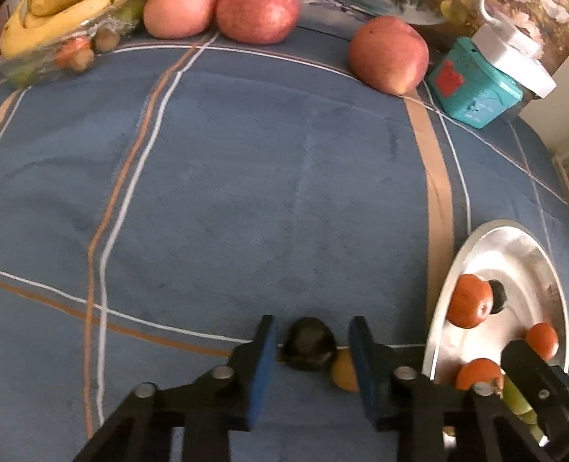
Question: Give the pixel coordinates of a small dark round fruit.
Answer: 309,342

